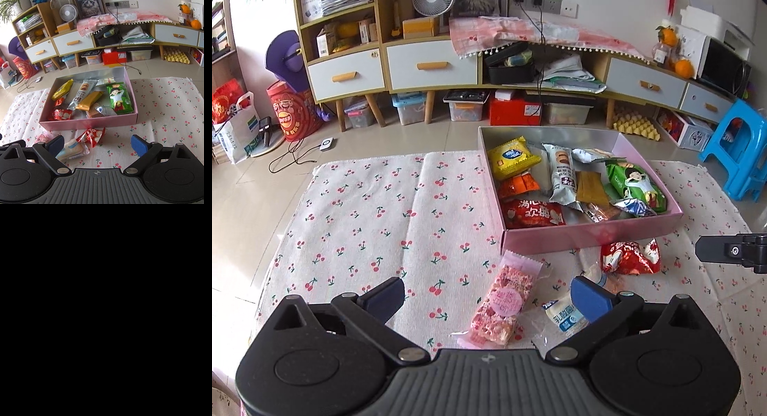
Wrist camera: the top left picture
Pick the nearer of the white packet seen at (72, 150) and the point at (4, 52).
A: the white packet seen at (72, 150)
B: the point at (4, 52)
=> A
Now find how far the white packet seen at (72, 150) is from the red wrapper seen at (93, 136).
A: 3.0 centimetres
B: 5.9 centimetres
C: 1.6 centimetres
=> B
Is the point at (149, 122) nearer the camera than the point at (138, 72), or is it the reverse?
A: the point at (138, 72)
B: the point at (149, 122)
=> B
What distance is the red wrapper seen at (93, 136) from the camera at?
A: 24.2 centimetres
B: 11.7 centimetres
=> A
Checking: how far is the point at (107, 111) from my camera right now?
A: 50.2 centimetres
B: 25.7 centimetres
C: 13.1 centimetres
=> B
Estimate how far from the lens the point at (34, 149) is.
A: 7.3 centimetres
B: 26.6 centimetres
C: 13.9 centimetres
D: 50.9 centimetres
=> A
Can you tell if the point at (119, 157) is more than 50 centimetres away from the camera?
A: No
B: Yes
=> A
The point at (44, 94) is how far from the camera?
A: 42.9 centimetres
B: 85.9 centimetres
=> A
